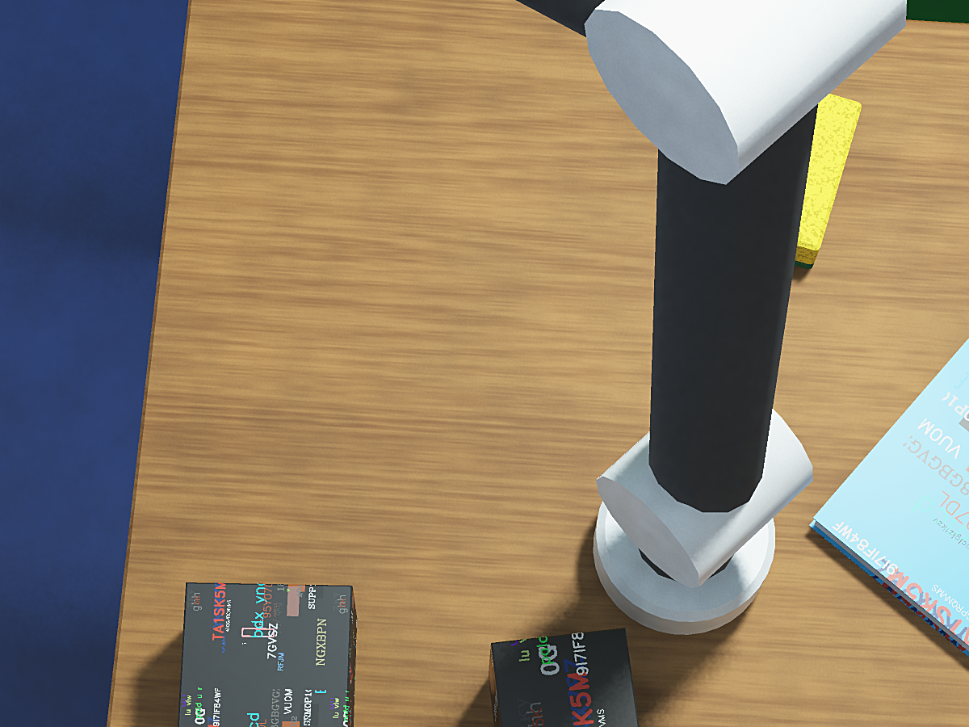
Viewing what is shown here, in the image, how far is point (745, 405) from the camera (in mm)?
961

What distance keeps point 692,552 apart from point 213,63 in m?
0.413

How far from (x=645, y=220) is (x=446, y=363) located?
0.429 feet

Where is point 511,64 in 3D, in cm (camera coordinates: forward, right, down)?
(130.5, 1.4, -16.0)

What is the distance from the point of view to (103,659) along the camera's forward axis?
2.146 m

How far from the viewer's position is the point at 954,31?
1316 mm

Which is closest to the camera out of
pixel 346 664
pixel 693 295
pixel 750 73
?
pixel 750 73

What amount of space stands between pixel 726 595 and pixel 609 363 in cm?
14.5

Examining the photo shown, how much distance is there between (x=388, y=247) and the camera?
126.9cm

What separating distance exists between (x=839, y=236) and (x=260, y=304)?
0.304 metres

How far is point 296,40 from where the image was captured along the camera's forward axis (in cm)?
130.8

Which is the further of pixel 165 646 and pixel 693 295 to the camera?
pixel 165 646

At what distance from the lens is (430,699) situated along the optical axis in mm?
1190

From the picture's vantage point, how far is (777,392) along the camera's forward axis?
4.086 ft

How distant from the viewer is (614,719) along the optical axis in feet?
3.646

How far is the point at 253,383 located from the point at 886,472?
323 mm

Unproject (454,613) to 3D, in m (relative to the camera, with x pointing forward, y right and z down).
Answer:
(1.204, -0.015, 0.124)

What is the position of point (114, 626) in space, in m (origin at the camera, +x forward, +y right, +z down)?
(2.156, -0.328, 0.233)

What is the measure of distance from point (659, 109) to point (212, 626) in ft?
1.551

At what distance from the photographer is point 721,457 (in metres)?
1.008

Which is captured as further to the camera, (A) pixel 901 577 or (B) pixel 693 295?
(A) pixel 901 577

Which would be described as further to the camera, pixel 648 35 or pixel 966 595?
pixel 966 595

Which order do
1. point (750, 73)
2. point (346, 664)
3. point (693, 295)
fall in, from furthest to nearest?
1. point (346, 664)
2. point (693, 295)
3. point (750, 73)
